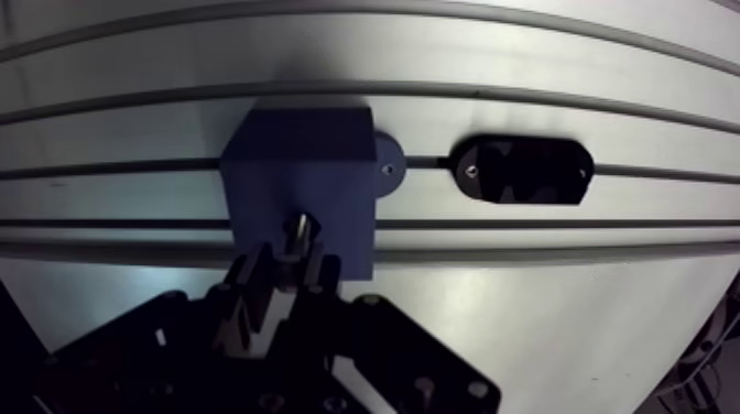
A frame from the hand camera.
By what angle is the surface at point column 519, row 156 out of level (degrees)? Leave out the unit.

56

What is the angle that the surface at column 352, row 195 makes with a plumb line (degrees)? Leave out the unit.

89

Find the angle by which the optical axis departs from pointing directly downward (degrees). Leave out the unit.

32

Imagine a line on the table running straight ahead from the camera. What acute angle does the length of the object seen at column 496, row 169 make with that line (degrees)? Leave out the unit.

80

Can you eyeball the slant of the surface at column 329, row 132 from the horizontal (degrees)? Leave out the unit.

87

